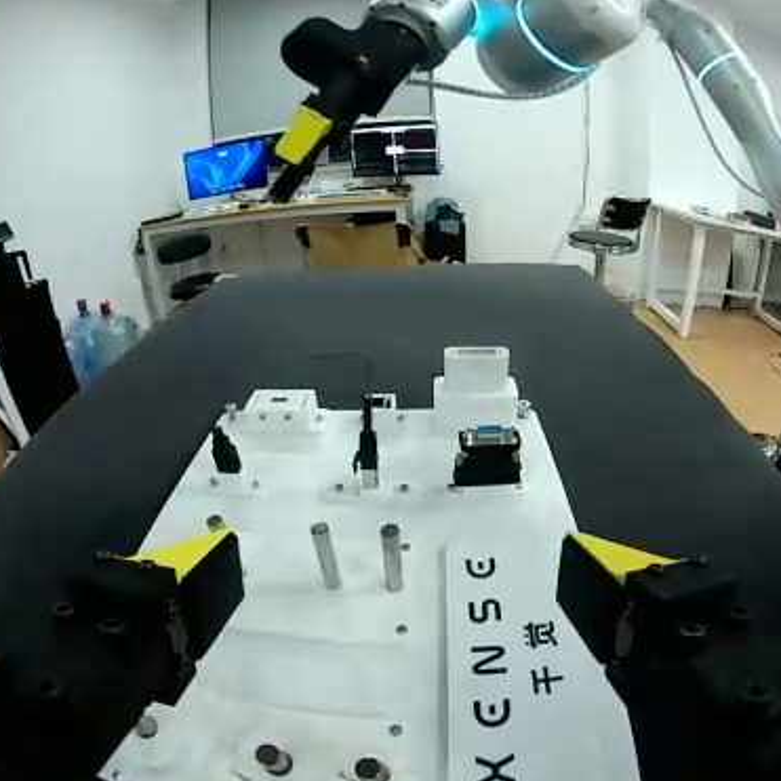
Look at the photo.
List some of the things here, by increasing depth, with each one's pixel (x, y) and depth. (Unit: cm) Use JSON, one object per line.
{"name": "metal peg", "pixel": [390, 533], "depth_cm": 17.7}
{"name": "metal peg", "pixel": [329, 569], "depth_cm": 18.8}
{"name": "black connector plug", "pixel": [226, 457], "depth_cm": 25.8}
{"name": "white connector block", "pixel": [476, 386], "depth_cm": 30.5}
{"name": "black stool", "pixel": [619, 222], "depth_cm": 193.7}
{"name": "black stool", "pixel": [190, 247], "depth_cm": 209.4}
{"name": "computer monitor", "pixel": [238, 165], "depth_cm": 267.9}
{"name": "computer monitor", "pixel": [390, 148], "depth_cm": 268.8}

